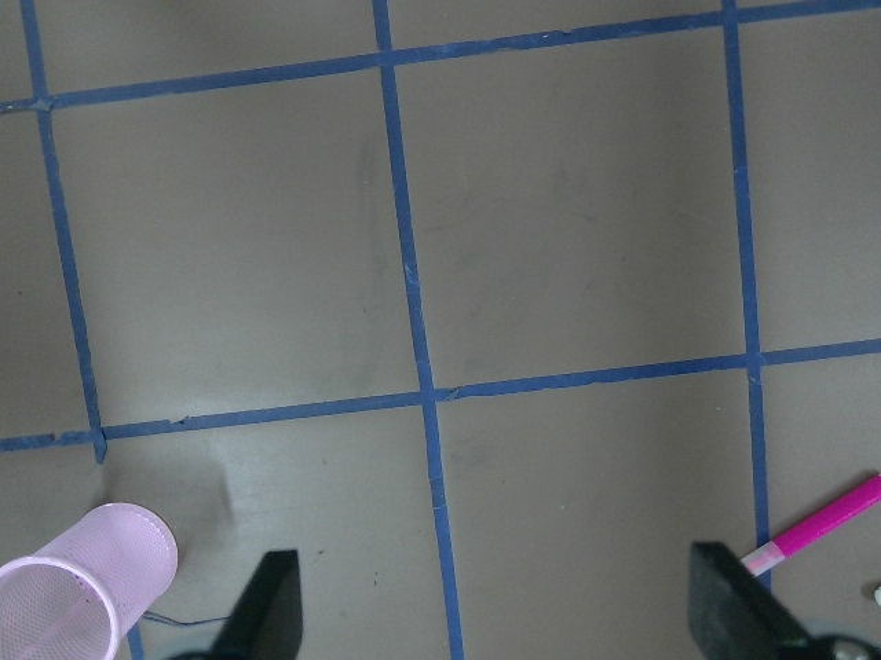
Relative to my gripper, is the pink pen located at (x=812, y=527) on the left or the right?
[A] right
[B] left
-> [A]
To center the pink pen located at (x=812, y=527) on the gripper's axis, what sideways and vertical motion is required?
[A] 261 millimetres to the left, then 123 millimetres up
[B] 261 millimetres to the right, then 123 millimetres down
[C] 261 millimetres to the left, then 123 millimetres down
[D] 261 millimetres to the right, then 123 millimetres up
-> [B]
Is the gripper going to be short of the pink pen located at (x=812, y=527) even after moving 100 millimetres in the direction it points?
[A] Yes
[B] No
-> [A]
